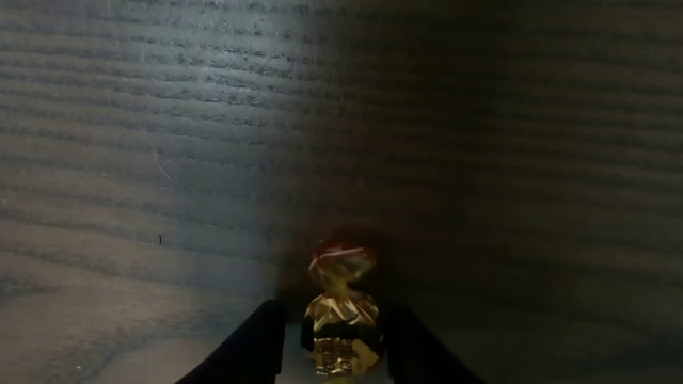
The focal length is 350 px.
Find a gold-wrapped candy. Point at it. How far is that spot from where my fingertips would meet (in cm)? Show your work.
Where the fingertips would meet: at (340, 302), depth: about 9.9 cm
Gold-wrapped candy: at (343, 332), depth: about 8.0 cm
Ahead = object depth - fingertip depth = 8.0 - 9.9 = -1.9 cm
Right of the fingertips: about 0.1 cm
Down from the fingertips: about 0.1 cm
Total distance = sqrt(ahead^2 + right^2 + down^2) = sqrt((-1.9)^2 + 0.1^2 + 0.1^2) = 1.9 cm
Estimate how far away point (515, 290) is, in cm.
9.2
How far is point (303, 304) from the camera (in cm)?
9.6
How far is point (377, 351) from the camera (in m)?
0.066
